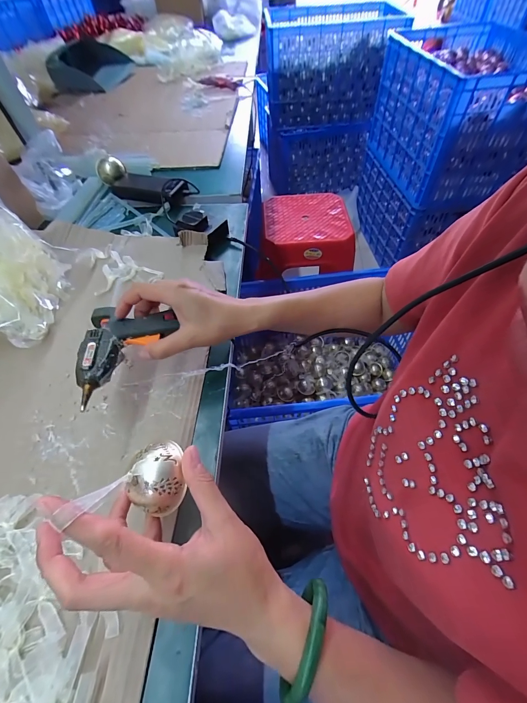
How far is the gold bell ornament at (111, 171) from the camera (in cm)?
69.9
